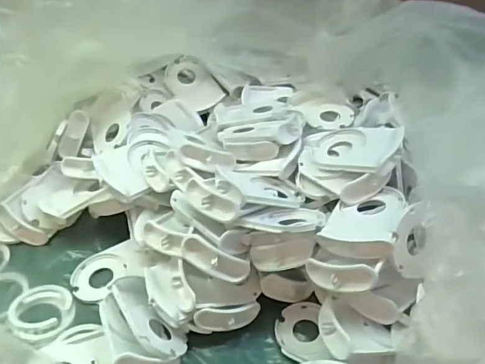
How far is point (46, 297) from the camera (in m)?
0.38
